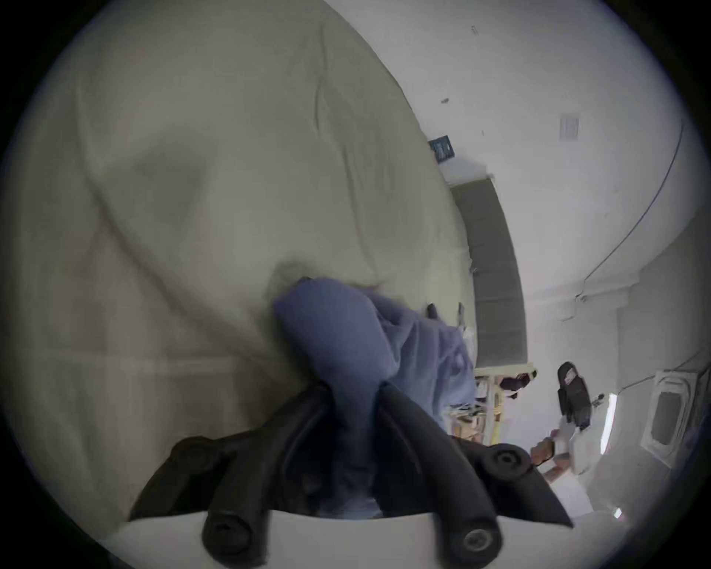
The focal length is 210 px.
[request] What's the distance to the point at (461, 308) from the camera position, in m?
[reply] 0.694 metres or so.
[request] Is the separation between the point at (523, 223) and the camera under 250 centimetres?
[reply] Yep
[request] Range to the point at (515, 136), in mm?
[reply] The camera is 794 millimetres from the point at (515, 136).
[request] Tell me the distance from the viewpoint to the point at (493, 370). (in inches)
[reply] About 32.5 inches from the camera.
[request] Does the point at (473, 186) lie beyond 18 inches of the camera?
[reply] Yep
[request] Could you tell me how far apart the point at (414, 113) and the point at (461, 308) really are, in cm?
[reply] 98.2 centimetres
